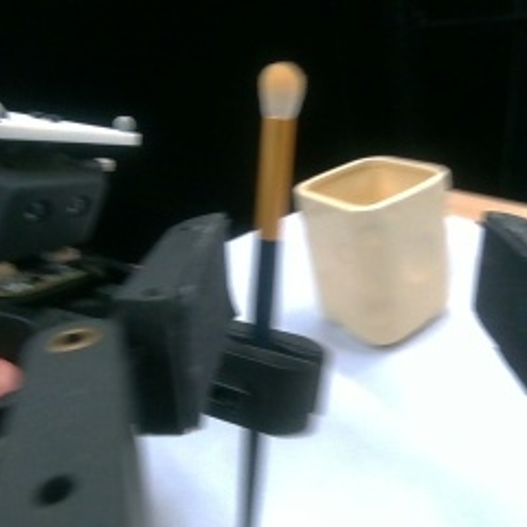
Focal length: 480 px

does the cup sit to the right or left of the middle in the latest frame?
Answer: Right.
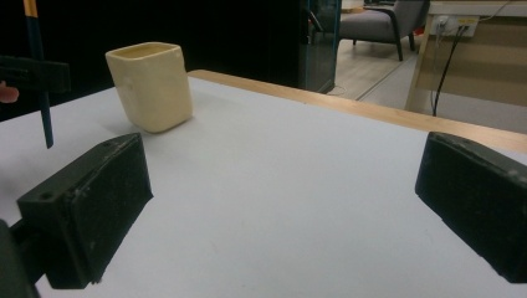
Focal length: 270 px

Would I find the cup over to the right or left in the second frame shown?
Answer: Left.
